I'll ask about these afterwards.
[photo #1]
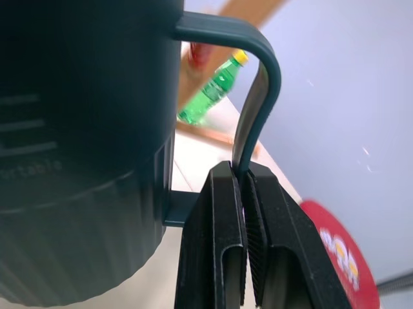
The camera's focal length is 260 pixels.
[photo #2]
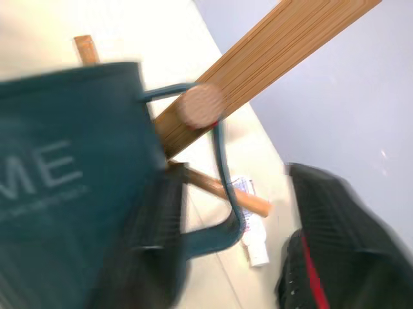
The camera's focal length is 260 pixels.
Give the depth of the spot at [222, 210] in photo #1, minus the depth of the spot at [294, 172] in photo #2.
-30 mm
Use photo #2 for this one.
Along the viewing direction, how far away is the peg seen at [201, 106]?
about 100 mm
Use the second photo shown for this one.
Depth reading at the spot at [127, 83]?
about 83 mm
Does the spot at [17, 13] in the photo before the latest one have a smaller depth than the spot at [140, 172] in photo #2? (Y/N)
Y
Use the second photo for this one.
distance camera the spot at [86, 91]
about 72 mm
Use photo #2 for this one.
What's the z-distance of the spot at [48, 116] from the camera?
about 68 mm
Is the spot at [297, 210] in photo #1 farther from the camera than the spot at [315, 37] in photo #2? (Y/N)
N
